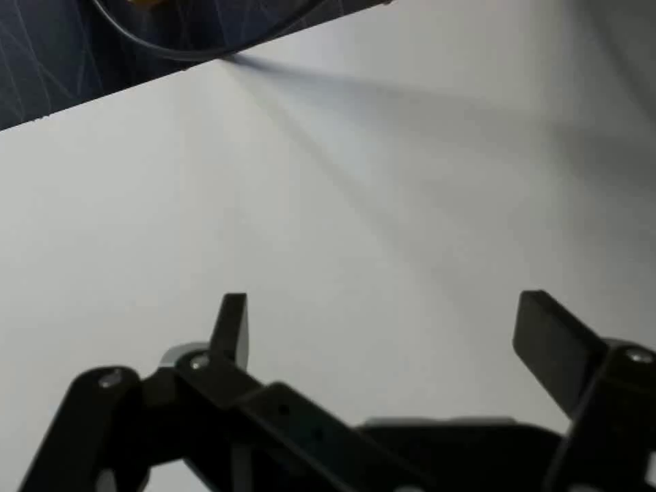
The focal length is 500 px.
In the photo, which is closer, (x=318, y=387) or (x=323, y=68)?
(x=323, y=68)

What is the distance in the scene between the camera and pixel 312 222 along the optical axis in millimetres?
311

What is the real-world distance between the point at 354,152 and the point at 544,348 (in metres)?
0.176

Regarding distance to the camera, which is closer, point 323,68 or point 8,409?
point 323,68

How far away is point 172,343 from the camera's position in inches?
13.88

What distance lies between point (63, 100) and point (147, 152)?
49.84 inches

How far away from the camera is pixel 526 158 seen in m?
0.280

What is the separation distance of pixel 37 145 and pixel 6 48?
133.3 cm

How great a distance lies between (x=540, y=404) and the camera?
1.036 feet

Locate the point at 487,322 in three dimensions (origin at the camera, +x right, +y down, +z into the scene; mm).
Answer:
(95, 46, 307)

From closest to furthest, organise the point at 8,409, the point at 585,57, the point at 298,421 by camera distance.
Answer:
the point at 298,421 < the point at 585,57 < the point at 8,409

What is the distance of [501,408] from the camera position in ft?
1.052

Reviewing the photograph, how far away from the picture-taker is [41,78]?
1.358 m

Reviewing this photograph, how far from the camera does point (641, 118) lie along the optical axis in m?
0.265

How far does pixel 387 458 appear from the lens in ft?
0.251

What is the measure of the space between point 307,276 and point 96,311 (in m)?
0.164

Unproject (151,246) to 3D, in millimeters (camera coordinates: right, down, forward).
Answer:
(-121, 0, 336)

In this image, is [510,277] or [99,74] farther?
[99,74]

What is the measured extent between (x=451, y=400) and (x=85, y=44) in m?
1.388

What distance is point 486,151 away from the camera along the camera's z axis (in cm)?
28.2

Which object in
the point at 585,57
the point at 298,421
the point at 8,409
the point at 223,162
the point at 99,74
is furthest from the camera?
the point at 99,74

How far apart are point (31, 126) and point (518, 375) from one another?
1.170 ft

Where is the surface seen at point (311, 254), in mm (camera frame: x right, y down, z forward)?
(-11, 5, 316)
